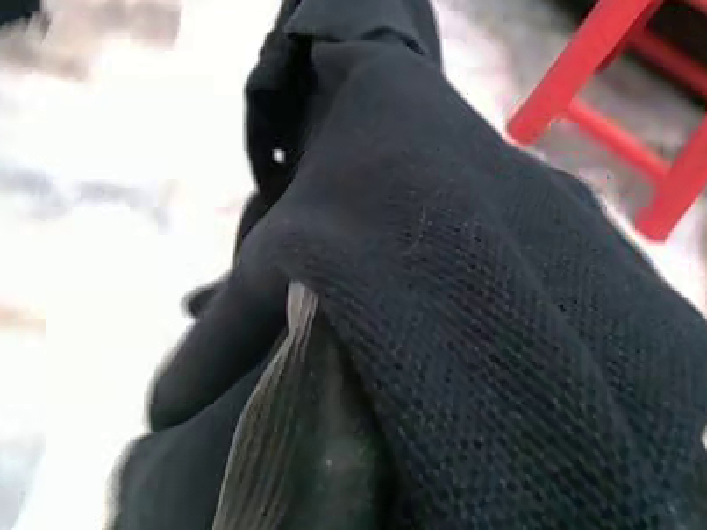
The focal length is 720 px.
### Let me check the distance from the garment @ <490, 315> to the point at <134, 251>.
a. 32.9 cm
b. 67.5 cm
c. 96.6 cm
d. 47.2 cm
c.

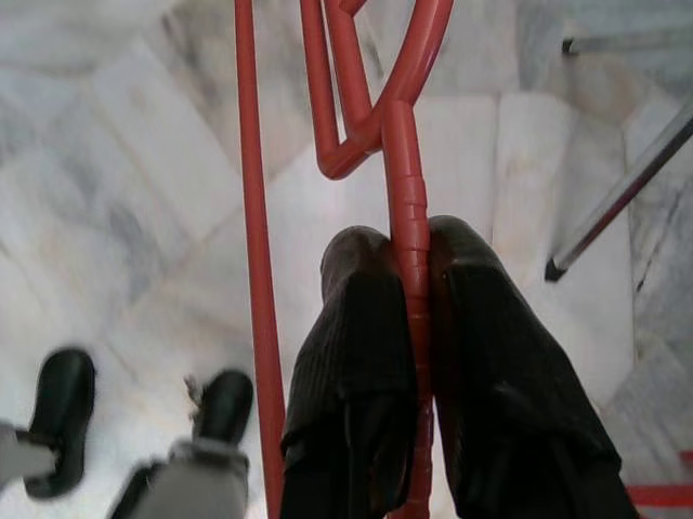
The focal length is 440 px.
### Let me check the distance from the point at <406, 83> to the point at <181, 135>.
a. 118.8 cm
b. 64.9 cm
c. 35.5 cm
b.

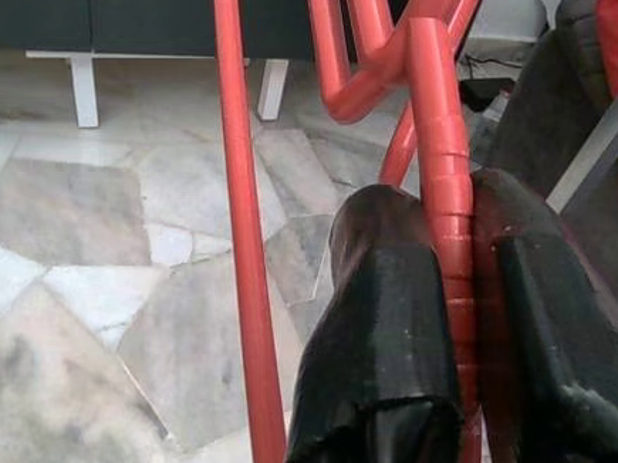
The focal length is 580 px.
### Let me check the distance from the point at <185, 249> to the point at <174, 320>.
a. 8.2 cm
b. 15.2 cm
b.

